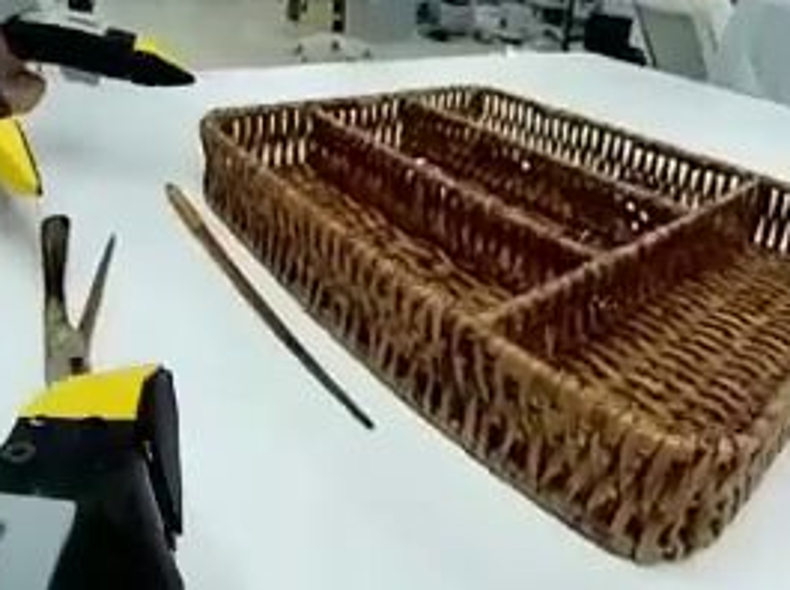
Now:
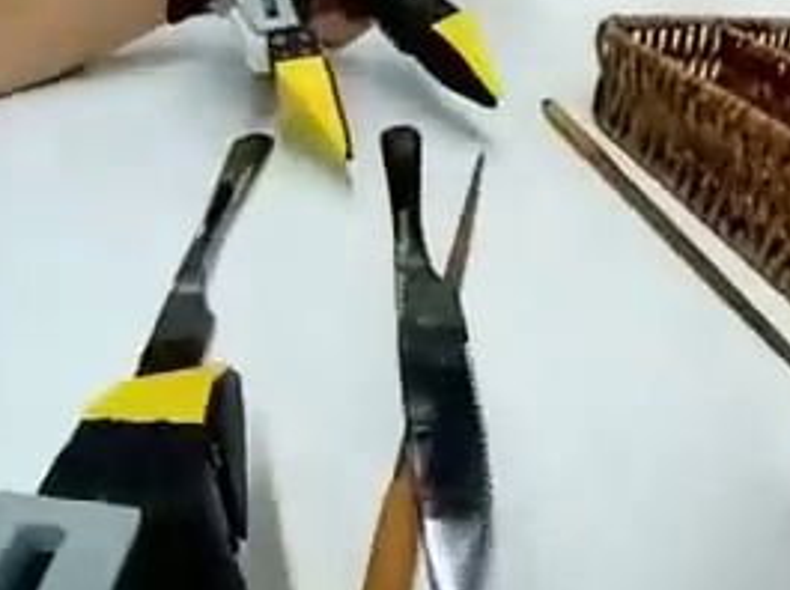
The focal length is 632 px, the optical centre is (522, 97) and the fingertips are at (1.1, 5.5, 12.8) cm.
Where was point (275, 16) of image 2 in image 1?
out of view
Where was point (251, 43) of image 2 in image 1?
out of view
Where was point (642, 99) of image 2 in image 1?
[230, 182]
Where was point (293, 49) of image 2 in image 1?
out of view
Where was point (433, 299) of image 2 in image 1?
[72, 348]
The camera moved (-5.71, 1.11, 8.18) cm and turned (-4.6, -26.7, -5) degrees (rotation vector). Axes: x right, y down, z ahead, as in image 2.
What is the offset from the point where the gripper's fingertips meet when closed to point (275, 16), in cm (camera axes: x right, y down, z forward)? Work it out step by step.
In image 1: out of view, so can't triangulate
Depth ≈ 28.3 cm
Right of the camera ≈ -11.8 cm
Down from the camera ≈ -3.9 cm
From the fingertips = (right, down, depth) − fingertips = (-11.8, -3.9, 28.3) − (1.1, 5.5, 12.8) = (-12.9, -9.4, 15.5) cm
Between the fingers? no
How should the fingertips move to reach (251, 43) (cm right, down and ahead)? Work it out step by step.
In image 1: out of view, so can't triangulate
Depth ≈ 28.2 cm
Right of the camera ≈ -13.0 cm
Down from the camera ≈ -2.6 cm
From the fingertips = (right, down, depth) − fingertips = (-13.0, -2.6, 28.2) − (1.1, 5.5, 12.8) = (-14.1, -8.1, 15.4) cm
Between the fingers? no
